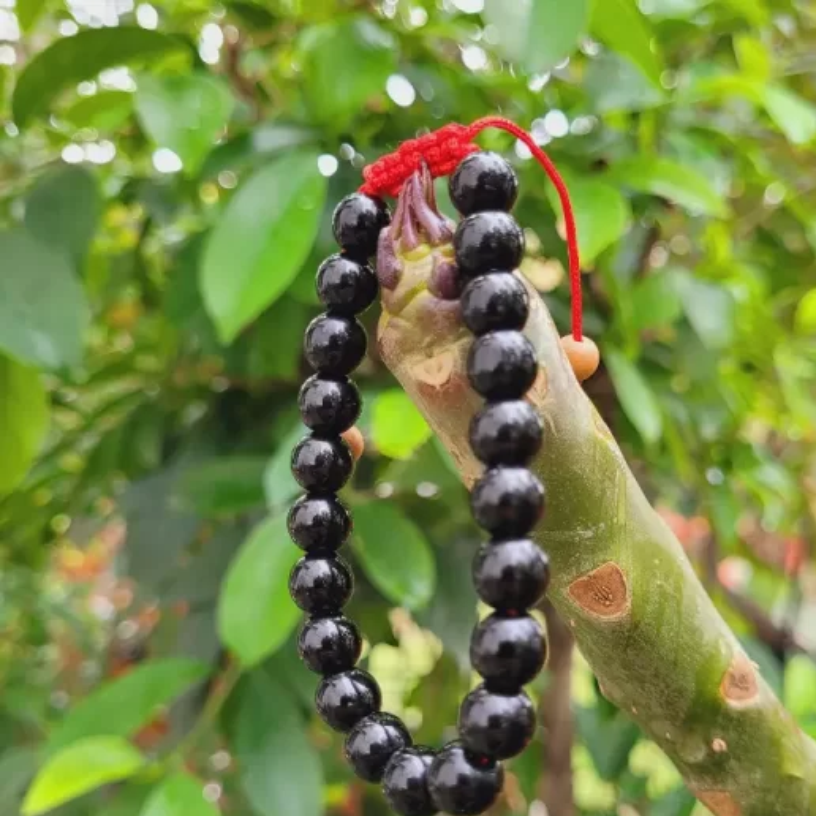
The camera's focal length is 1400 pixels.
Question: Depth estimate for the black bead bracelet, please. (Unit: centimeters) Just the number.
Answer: 14.2

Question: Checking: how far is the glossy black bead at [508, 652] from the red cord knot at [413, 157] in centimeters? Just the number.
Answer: 5.6

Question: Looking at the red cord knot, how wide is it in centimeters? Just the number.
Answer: 0.5

